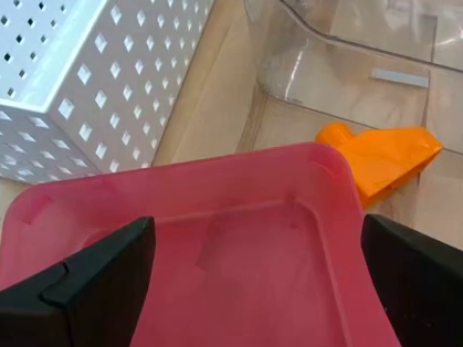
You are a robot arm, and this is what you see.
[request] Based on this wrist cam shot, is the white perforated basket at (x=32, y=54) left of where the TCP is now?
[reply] Yes.
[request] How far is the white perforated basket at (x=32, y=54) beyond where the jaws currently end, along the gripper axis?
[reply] 23.2 cm.
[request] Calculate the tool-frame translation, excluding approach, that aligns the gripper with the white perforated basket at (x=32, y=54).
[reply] 18.4 cm left; 4.2 cm up.
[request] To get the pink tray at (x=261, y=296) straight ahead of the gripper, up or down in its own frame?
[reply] Down.
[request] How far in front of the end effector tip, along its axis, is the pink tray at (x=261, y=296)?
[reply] 8.6 cm.
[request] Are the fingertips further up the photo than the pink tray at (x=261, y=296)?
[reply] Yes.
